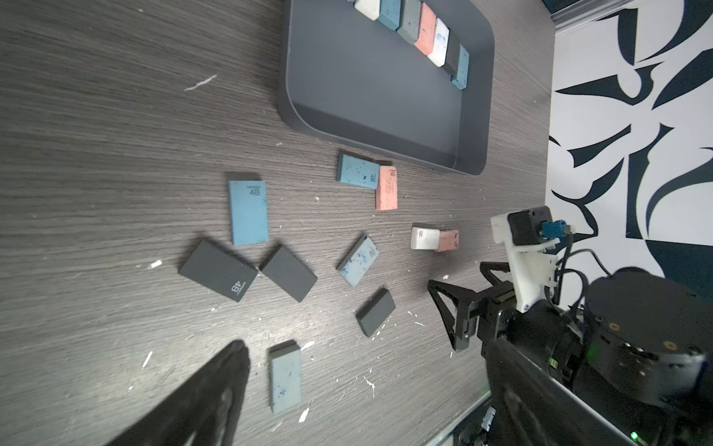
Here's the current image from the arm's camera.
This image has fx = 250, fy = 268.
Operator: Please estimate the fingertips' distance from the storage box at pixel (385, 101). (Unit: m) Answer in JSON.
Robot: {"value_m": 0.238}
